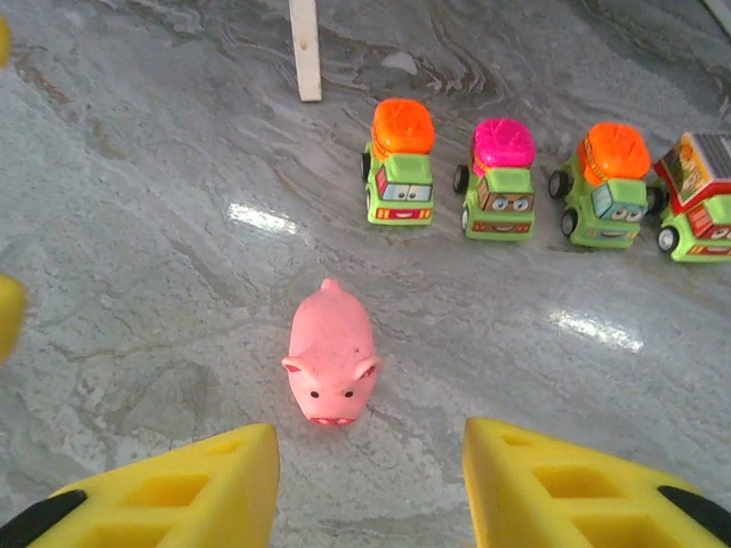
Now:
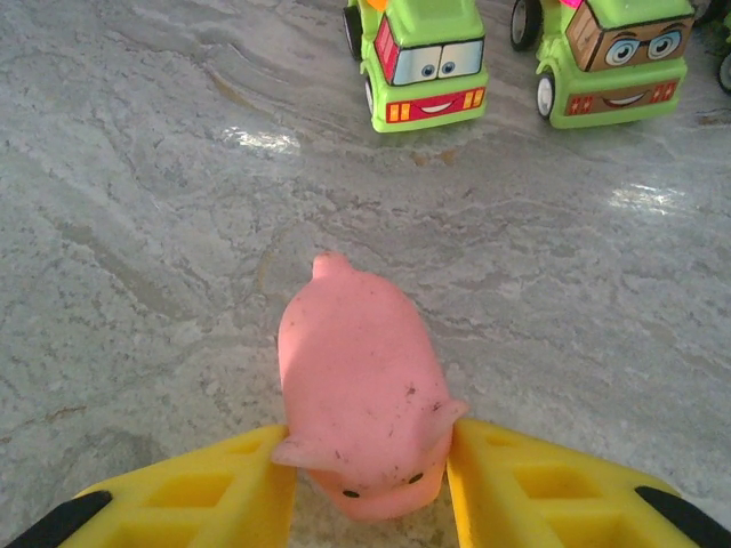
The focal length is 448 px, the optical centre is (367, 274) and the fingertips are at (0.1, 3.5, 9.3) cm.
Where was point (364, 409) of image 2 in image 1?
[331, 352]
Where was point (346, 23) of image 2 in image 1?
[362, 160]
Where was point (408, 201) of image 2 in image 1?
[380, 263]
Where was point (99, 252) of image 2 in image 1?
[194, 260]
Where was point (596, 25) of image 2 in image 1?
[487, 189]
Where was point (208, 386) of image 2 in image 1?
[248, 345]
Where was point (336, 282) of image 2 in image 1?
[331, 292]
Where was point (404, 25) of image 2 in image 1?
[392, 172]
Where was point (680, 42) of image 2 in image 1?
[528, 205]
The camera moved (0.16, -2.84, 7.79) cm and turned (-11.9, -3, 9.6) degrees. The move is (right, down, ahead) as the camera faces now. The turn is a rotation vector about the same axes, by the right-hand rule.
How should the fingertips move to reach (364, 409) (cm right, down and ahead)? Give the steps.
Match in image 1: (331, 352)
Lens distortion: small
Without the rotation = (331, 352) rotated by (11.9, 3, -9.6) degrees = (360, 261)
Parallax in y = 261 − 409 = -148 px
Pixels from centre = 261 − 274 = -13 px
Depth = (focal length × move down − pixels from centre × move ahead) ÷ parallax = (448 × (-2.84) − (-13) × 7.79) ÷ (-148) = (-1272.32 − (-101.27)) ÷ (-148) = -1171.05 ÷ (-148) = 7.9 cm
Right of the camera = (x − centre x) × depth ÷ focal length = (364 − 367) × 7.9 ÷ 448 = -0.1 cm
Down from the camera = (y − centre y) × depth ÷ focal length = (409 − 274) × 7.9 ÷ 448 = 2.4 cm
Offset = (right, down, depth) − fingertips = (-0.1, 2.4, 7.9) − (0.1, 3.5, 9.3) = (-0.2, -1.1, -1.4) cm
Is that point where the fingertips would close? maybe
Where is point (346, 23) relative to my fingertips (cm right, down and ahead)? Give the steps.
Match in image 1: (362, 160)
Lens distortion: small, but the parallax is too slight for a reliable depth
Estimated depth ≈ 11.8 cm
Right of the camera = (x − centre x) × depth ÷ focal length = (346 − 367) × 11.8 ÷ 448 = -0.6 cm
Down from the camera = (y − centre y) × depth ÷ focal length = (23 − 274) × 11.8 ÷ 448 = -6.6 cm
Offset = (right, down, depth) − fingertips = (-0.6, -6.6, 11.8) − (0.1, 3.5, 9.3) = (-0.7, -10.1, 2.5) cm
Is that point where the fingertips would close? no
